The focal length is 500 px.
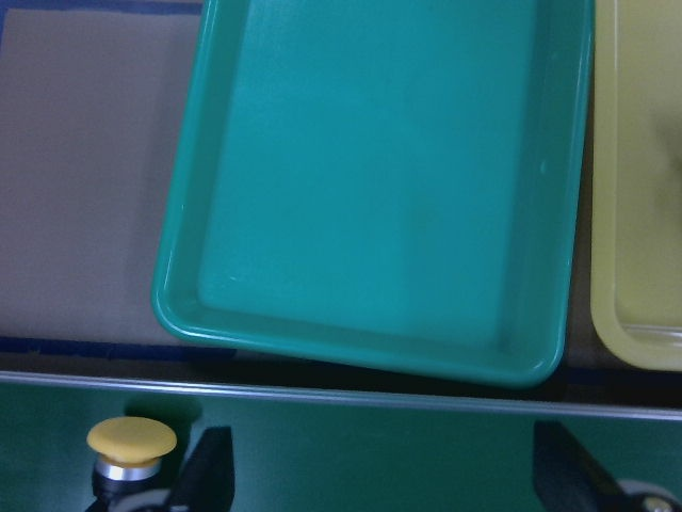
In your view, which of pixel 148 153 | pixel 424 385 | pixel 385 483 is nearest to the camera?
pixel 385 483

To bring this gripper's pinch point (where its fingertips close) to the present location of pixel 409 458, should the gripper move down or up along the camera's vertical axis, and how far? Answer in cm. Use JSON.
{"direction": "down", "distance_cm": 4.4}

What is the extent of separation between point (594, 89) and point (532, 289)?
0.13 meters

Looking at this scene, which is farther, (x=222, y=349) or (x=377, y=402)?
(x=222, y=349)

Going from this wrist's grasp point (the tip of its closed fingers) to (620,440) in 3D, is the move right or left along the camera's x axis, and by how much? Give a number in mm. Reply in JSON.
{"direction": "right", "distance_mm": 128}

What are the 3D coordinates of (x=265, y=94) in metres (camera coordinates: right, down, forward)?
(-0.053, -0.110, 0.337)

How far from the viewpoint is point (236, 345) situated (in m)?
0.30

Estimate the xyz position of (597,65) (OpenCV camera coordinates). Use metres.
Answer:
(0.159, -0.119, 0.309)

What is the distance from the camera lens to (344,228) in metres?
0.33

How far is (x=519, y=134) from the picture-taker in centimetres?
33.2

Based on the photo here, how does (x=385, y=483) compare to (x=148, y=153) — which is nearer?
(x=385, y=483)

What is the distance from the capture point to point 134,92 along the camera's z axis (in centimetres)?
33.9

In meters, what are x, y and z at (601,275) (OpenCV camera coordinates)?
(0.154, 0.012, 0.296)

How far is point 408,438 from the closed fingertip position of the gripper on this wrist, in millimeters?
100

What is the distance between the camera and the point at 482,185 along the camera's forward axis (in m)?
0.33

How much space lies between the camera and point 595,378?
31.9 centimetres

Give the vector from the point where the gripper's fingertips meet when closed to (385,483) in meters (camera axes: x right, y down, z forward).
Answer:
(0.009, 0.057, 0.089)

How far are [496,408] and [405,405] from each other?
0.151 ft

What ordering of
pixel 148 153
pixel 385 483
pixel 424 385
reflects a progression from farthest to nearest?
1. pixel 148 153
2. pixel 424 385
3. pixel 385 483

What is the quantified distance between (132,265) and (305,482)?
0.18 m

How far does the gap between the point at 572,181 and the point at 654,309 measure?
3.99 inches

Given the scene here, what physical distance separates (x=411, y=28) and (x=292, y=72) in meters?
0.09

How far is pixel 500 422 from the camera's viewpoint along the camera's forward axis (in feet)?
0.82

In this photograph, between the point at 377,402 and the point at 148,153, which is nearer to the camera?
the point at 377,402

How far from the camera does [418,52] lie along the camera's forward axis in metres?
0.34

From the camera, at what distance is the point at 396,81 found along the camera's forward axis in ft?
1.11

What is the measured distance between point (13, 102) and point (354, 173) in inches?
9.45
